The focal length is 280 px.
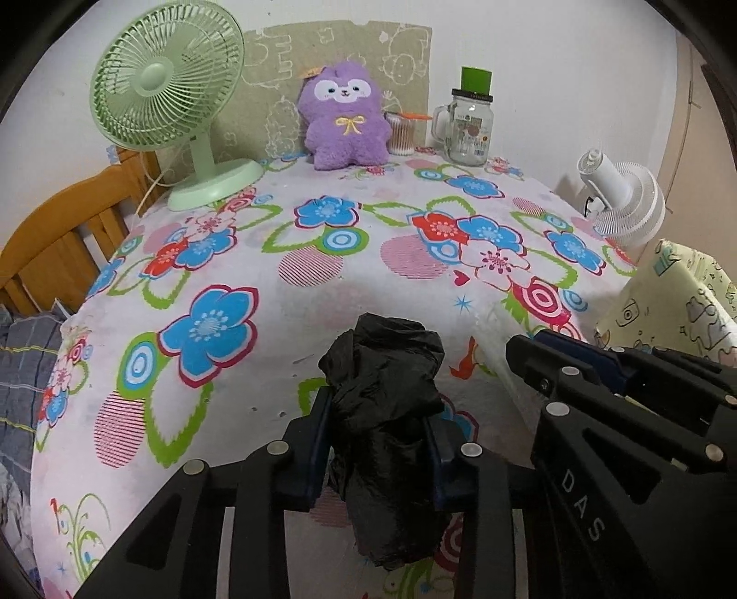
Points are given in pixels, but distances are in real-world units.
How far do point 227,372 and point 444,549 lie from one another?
155 mm

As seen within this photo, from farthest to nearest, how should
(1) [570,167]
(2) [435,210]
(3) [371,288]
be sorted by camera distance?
(1) [570,167], (2) [435,210], (3) [371,288]

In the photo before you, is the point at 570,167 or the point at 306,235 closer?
the point at 306,235

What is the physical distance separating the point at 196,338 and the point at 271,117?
46.4 centimetres

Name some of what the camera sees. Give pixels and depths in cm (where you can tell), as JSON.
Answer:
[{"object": "worktop", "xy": [286, 300], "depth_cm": 19.9}, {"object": "green lid", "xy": [476, 80]}, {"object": "mint-green desk fan", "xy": [170, 87]}, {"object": "crumpled black plastic bag", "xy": [384, 414], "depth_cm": 8.5}, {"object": "purple plush toy", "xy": [343, 120], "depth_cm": 34.6}]

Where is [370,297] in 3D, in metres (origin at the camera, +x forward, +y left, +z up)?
(0.201, 0.001, 0.017)

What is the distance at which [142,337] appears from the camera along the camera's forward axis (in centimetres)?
17.4

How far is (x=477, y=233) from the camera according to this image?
10.37 inches

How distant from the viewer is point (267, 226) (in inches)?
10.78

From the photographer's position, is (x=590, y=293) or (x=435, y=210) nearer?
(x=590, y=293)

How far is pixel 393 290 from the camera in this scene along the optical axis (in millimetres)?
206

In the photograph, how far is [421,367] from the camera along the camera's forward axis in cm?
10.5

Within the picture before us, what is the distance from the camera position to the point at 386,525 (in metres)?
0.077

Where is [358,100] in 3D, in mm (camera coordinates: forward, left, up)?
(341, 21, 344)

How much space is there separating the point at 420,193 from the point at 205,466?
34.7 centimetres

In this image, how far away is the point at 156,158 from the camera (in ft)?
1.226

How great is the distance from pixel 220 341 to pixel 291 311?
0.055m

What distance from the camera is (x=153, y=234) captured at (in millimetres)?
288
